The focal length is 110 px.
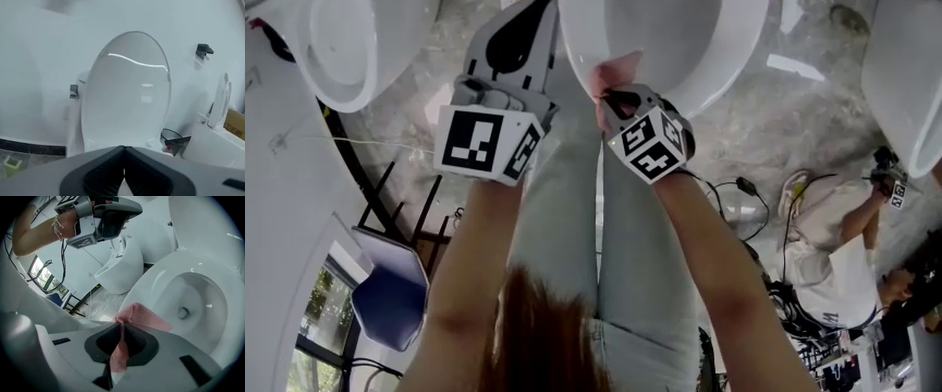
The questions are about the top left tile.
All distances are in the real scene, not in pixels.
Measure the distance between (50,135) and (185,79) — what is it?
1165 millimetres

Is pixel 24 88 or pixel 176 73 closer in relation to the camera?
pixel 24 88

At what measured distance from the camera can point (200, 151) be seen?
3.026 feet

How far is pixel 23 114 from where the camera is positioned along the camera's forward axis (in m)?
0.515

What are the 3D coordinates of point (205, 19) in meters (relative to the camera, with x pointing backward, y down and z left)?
(-0.800, -0.762, -0.818)

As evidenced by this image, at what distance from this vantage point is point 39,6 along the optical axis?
0.364 m

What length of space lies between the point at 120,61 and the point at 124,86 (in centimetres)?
8.5

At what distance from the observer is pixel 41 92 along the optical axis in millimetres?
524

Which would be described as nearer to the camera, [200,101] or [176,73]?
[176,73]

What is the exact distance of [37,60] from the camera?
0.463m

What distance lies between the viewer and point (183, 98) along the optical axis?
3.384ft

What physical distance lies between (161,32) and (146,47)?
0.430 metres

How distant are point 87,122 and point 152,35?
0.656 metres

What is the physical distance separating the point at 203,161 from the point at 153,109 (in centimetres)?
99.6

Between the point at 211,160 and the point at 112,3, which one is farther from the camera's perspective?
the point at 211,160

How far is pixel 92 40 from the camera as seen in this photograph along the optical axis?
1.755 feet

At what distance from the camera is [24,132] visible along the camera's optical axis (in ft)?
1.800

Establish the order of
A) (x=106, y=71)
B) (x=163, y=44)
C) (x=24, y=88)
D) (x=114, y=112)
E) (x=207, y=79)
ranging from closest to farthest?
(x=106, y=71) < (x=114, y=112) < (x=24, y=88) < (x=163, y=44) < (x=207, y=79)

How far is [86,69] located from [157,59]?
37.1 cm

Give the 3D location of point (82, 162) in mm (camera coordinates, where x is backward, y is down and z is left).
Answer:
(-77, 50, 30)

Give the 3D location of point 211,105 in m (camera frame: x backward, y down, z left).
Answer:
(-1.428, 0.125, -1.351)

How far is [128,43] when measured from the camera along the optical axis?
0.349 metres

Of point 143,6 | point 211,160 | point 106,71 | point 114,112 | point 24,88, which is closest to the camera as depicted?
point 106,71
